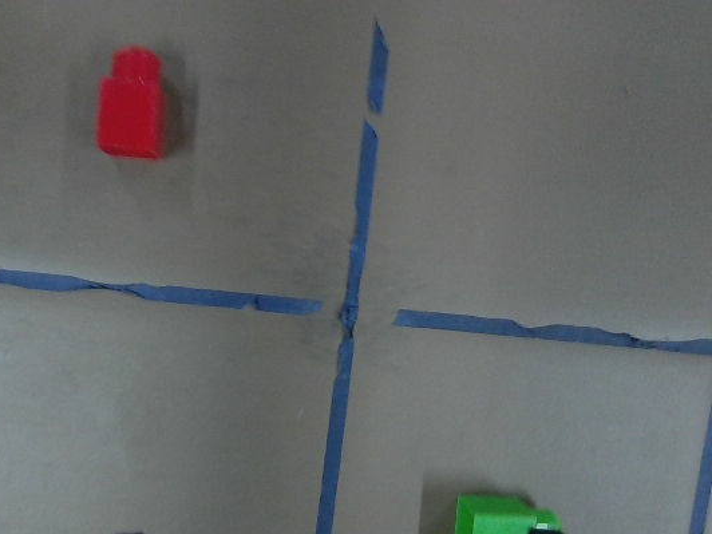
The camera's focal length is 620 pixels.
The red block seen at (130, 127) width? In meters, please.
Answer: 0.034 m
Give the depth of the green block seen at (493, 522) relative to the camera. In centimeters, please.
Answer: 35.7 cm
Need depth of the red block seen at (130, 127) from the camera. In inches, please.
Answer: 13.0 in
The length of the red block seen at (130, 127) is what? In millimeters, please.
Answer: 59 mm
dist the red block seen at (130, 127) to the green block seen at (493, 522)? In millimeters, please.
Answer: 300 mm
